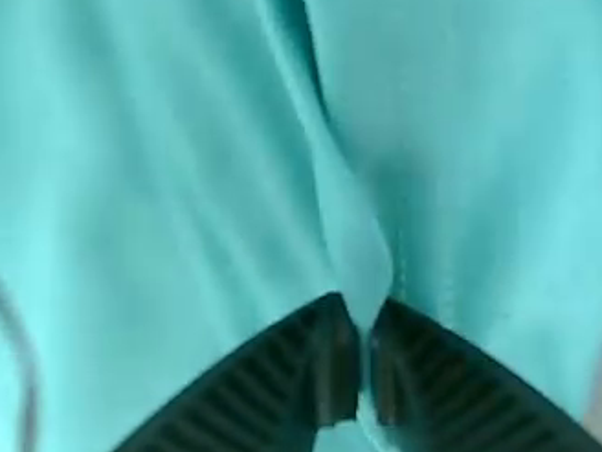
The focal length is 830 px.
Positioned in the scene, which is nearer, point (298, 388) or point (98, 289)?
point (298, 388)

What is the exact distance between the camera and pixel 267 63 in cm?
13.0

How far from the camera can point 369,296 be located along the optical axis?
0.443ft

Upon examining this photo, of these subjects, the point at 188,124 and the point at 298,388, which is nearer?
the point at 298,388

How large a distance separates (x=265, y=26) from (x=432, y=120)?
0.03 meters

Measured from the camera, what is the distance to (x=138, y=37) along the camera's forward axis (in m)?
0.13

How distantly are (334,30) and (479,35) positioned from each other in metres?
0.02

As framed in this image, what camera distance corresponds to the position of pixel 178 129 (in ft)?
0.45

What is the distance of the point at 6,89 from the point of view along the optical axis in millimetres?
137

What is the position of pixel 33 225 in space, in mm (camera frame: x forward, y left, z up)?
(143, 43, 0)

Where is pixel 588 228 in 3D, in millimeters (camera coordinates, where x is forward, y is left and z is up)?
(131, -47, -1)

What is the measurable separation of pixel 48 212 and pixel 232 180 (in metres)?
0.03

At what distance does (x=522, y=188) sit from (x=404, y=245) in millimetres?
21

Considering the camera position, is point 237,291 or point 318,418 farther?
point 237,291

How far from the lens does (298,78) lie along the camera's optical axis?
0.421 feet

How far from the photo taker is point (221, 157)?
13.6 cm

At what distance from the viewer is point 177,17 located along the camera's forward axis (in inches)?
5.12

